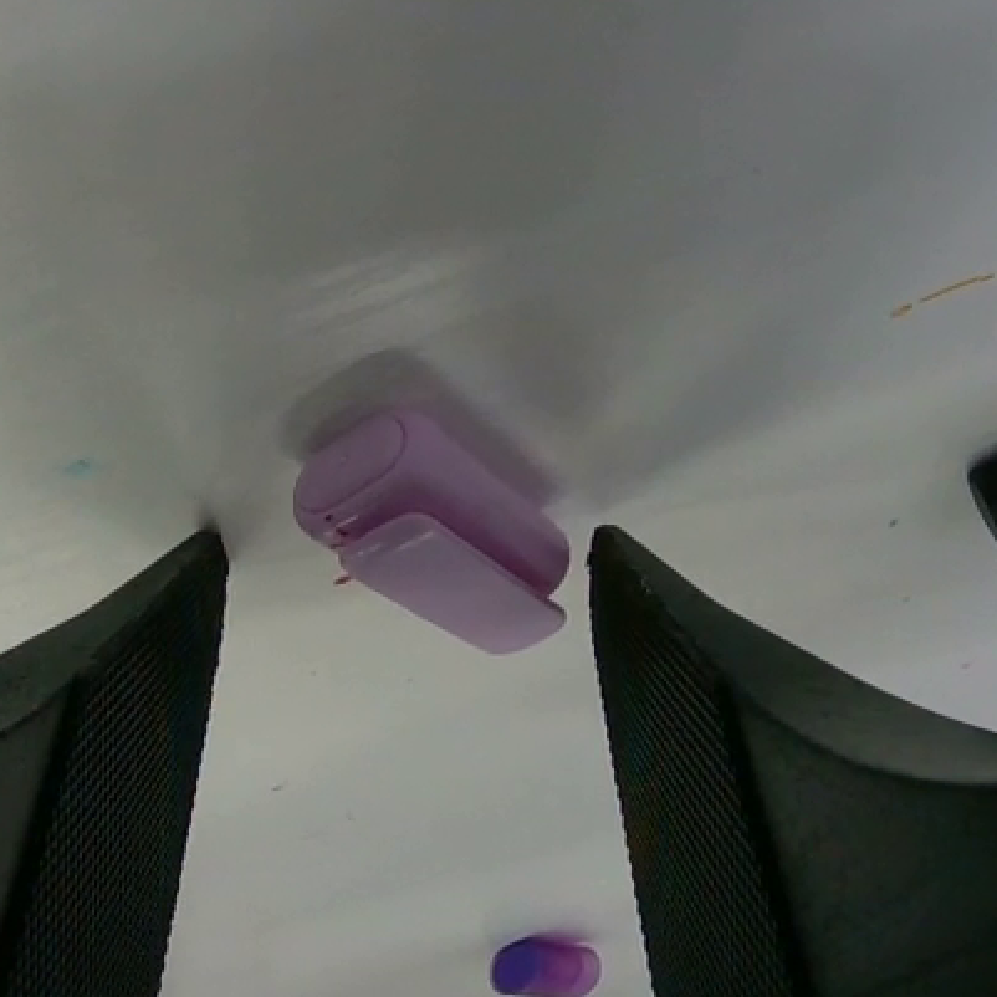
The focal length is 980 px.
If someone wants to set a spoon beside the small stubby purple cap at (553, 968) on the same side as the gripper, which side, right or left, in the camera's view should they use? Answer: left
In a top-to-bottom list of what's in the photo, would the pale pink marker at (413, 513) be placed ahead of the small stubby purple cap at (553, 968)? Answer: yes
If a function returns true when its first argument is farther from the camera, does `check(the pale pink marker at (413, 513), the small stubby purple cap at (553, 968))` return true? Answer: no
